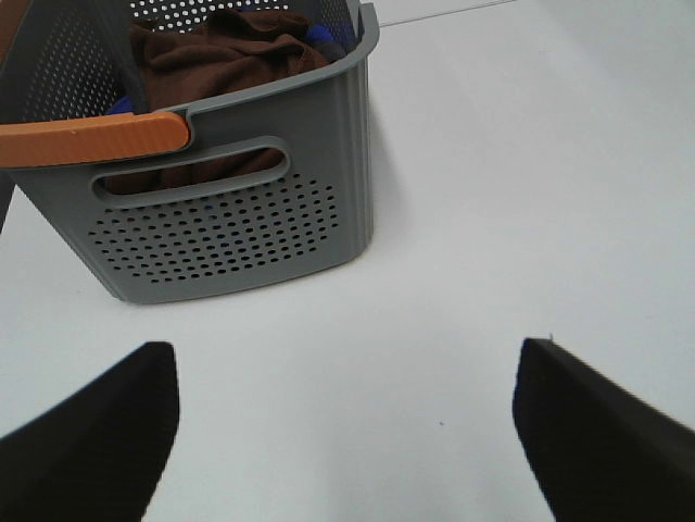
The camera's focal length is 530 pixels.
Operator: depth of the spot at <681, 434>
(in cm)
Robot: It's roughly 8.0 centimetres from the lens.
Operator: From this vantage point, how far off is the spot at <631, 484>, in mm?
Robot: 78 millimetres, roughly.
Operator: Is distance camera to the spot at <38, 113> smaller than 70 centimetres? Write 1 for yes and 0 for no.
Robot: 1
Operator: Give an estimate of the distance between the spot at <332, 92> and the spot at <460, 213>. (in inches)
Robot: The distance is about 8.4 inches.
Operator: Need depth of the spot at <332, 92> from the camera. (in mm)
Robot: Somewhere near 314 millimetres.
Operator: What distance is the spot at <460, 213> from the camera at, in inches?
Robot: Around 19.1 inches.
